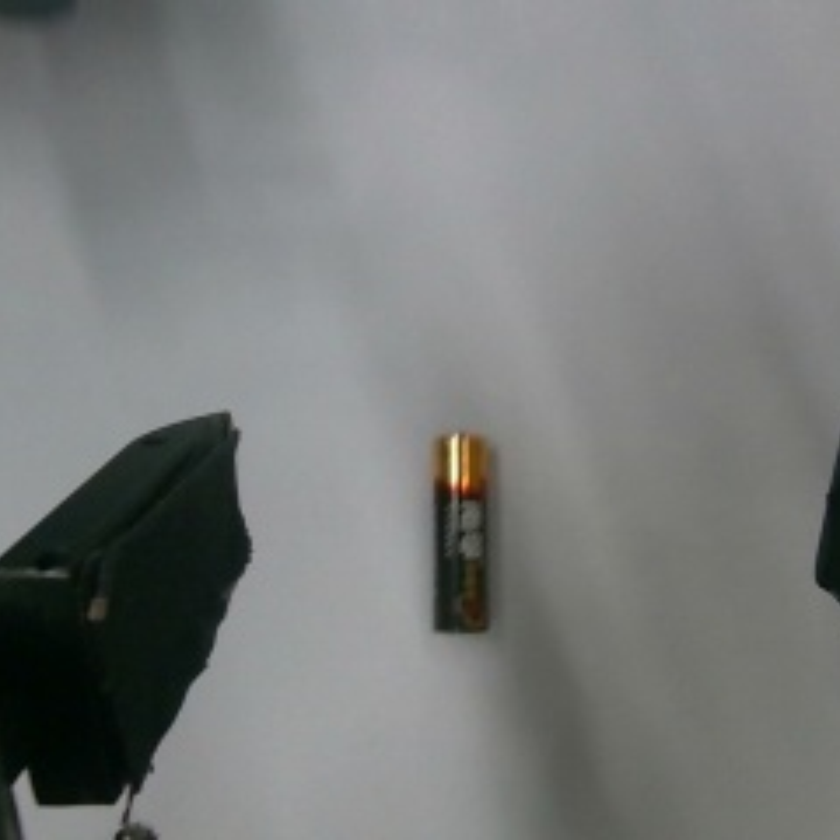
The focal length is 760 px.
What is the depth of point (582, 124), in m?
0.226
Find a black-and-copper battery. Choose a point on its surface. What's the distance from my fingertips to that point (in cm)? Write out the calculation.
Where the fingertips would meet: pixel (513, 463), depth: about 11.2 cm
Black-and-copper battery: pixel (463, 456), depth: about 19.4 cm
Ahead = object depth - fingertip depth = 19.4 - 11.2 = 8.2 cm
Right of the fingertips: about -0.6 cm
Down from the fingertips: about 0.3 cm
Total distance = sqrt(ahead^2 + right^2 + down^2) = sqrt(8.2^2 + (-0.6)^2 + 0.3^2) = 8.2 cm
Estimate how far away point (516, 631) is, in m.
0.198
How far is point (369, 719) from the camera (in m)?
0.194
